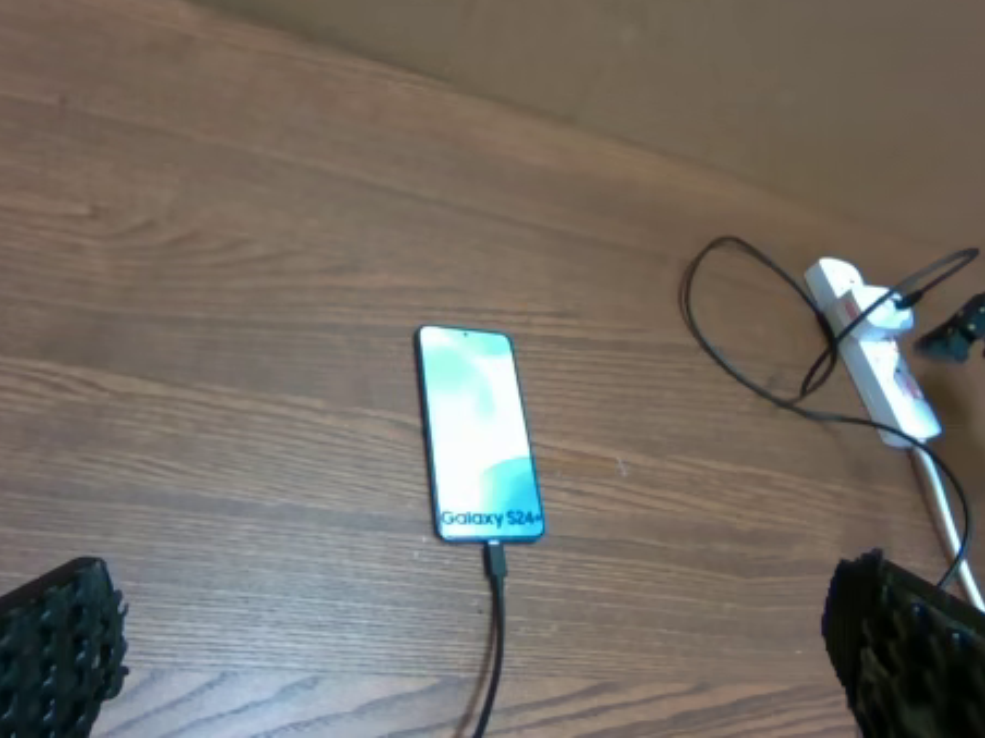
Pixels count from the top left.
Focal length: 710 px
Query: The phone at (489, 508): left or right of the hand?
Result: right
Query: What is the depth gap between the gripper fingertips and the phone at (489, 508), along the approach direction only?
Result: 0.29 meters
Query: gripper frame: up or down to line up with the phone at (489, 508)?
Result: down
